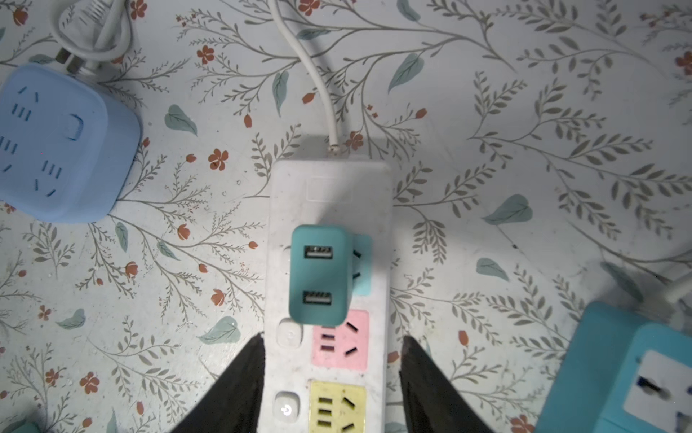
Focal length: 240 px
The end socket on the left side of the tool?
=> no
fingertips—the teal plug distance?
=> roughly 2.8 centimetres
Before grasping the white power strip, what lateral and vertical alignment move is needed?
=> left: 0.1 centimetres; up: 3.2 centimetres
how far in front of the tool tip is the white power strip, along the approach
=> roughly 8.0 centimetres
